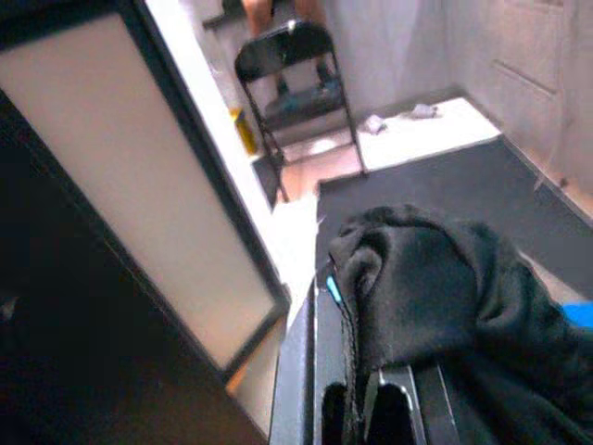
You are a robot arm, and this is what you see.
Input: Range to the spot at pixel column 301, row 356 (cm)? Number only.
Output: 7.4
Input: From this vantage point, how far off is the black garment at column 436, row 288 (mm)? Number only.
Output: 79
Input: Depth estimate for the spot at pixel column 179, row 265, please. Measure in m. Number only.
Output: 0.839
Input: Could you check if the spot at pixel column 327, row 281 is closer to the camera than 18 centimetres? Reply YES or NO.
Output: YES
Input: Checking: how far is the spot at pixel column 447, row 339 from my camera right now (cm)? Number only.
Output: 7.2
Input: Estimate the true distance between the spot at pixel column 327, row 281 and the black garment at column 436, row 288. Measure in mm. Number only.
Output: 25
